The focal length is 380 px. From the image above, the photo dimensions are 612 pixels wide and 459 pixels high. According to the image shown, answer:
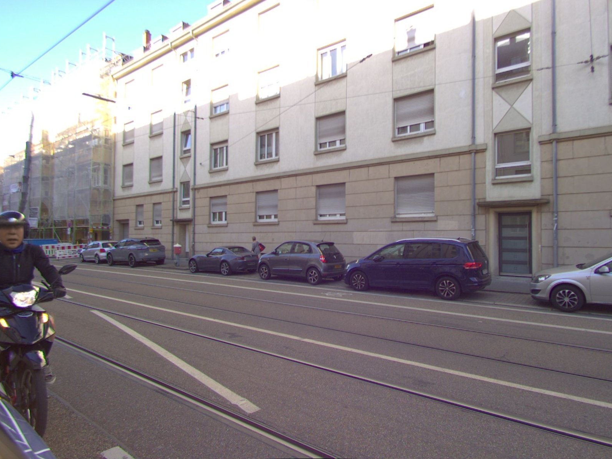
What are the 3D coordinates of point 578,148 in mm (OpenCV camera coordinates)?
(8455, -2439, 11637)

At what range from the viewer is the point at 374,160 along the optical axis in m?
16.1

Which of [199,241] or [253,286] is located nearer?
[253,286]

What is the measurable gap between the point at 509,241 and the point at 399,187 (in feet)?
15.0

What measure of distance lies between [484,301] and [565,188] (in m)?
5.01

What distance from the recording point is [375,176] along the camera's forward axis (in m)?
16.2

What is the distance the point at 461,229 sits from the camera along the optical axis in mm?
13843

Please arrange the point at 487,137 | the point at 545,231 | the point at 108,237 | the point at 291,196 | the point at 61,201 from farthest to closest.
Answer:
1. the point at 61,201
2. the point at 108,237
3. the point at 291,196
4. the point at 487,137
5. the point at 545,231

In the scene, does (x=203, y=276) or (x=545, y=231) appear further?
(x=203, y=276)

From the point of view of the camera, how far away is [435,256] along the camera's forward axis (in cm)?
1049

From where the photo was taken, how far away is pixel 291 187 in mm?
19168

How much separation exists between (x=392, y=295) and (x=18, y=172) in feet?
151

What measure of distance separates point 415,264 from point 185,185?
65.4 feet

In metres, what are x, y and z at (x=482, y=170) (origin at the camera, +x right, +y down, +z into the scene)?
(6.28, -2.03, 13.43)

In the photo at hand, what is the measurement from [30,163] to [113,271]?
27.8m

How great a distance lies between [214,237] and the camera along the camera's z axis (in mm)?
23074

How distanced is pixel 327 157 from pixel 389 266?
7.99 meters

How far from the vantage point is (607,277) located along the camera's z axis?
811 cm

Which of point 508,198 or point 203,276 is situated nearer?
point 508,198

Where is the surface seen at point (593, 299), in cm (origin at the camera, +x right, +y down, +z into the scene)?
(633, 149, 826)

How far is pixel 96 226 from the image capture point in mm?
33582

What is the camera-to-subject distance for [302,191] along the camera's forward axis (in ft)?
61.4

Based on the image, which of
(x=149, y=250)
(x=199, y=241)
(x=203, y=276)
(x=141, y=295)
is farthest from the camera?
(x=199, y=241)
